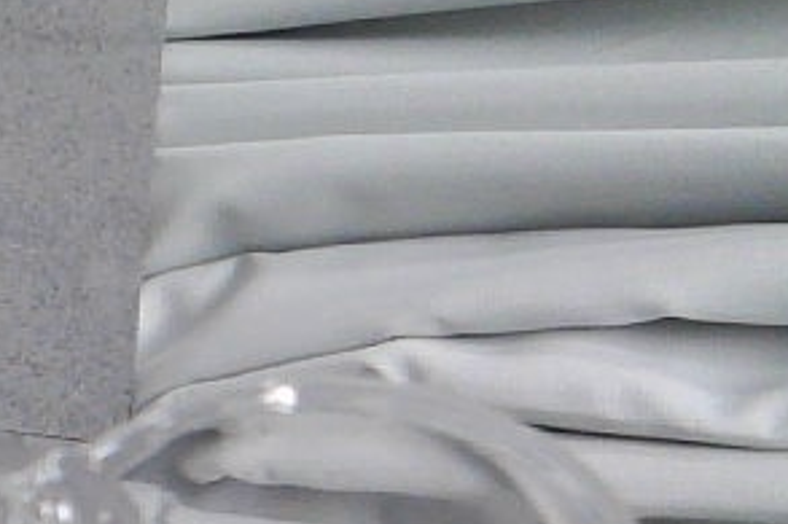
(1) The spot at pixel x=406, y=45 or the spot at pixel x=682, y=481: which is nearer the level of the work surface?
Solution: The spot at pixel x=406, y=45 is lower.
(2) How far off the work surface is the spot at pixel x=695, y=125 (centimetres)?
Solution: It's 25.6 cm up.
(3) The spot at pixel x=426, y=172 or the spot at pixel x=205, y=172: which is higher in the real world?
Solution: It's the spot at pixel x=426, y=172.
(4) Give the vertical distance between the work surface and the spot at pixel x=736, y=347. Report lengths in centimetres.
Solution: Its height is 27.9 cm.
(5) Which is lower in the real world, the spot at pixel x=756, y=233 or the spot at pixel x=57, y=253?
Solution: It's the spot at pixel x=57, y=253.
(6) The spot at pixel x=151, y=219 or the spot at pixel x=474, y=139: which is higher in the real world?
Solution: It's the spot at pixel x=474, y=139.
